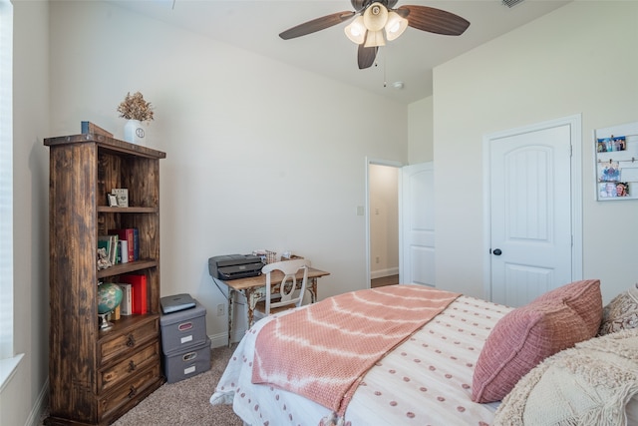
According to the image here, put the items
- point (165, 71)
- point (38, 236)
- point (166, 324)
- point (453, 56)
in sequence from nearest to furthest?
point (38, 236) < point (166, 324) < point (165, 71) < point (453, 56)

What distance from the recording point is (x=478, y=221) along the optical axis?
114 inches

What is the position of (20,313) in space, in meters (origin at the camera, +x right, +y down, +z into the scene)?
(-1.53, 0.52, 1.45)

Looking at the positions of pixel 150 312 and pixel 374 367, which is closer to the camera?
pixel 374 367

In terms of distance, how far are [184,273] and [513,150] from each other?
322cm

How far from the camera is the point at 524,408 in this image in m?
0.68

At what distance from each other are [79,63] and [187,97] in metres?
0.75

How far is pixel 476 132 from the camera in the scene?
9.51ft

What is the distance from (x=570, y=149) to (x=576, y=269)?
97 cm

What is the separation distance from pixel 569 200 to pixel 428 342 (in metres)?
1.99

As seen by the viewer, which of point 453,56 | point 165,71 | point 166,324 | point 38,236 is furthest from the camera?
point 453,56

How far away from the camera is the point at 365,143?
12.7 ft

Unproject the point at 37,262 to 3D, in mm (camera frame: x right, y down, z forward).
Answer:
(-1692, 300, 1692)

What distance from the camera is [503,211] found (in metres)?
2.70

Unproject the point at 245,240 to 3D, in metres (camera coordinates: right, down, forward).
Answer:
(-0.75, 0.28, 2.87)

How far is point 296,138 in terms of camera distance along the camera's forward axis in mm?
3248

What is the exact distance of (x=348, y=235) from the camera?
3.70m

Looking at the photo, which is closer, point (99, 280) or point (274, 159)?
point (99, 280)

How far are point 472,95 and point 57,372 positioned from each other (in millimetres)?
3983

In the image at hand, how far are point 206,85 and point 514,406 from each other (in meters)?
3.01

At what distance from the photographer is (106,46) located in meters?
2.20

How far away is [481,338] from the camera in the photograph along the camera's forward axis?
4.17ft
